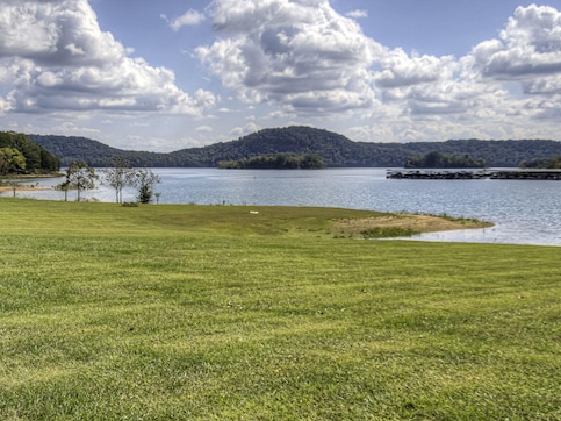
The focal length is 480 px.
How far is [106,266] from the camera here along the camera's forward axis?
13064 mm

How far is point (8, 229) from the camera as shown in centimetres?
2479

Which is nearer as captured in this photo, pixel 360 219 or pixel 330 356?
pixel 330 356

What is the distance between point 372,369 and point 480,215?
64162mm

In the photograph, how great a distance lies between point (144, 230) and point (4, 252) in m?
17.9

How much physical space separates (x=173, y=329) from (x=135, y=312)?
132 cm

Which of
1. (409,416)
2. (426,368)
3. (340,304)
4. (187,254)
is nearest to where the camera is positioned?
(409,416)

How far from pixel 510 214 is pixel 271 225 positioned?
37.3m

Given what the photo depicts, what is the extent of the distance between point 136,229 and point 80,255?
1896 cm

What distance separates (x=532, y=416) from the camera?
17.6 feet

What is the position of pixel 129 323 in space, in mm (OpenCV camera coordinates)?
(-2607, 1955, 8299)

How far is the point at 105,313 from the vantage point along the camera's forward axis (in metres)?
8.85

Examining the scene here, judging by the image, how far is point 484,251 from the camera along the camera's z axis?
22383mm

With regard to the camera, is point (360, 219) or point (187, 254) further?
point (360, 219)

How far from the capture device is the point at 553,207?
7725 centimetres

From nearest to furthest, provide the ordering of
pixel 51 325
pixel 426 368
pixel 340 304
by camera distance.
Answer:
pixel 426 368, pixel 51 325, pixel 340 304

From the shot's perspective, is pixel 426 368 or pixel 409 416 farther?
pixel 426 368

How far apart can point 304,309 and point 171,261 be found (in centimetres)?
627

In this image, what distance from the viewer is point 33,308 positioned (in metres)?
9.02

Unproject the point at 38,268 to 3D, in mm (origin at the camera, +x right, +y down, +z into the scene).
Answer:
(-6256, 1491, 12384)

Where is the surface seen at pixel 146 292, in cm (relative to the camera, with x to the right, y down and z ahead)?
(-294, 180, 1057)

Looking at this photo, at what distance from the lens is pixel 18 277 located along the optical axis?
11.3 meters

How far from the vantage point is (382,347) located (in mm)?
7386
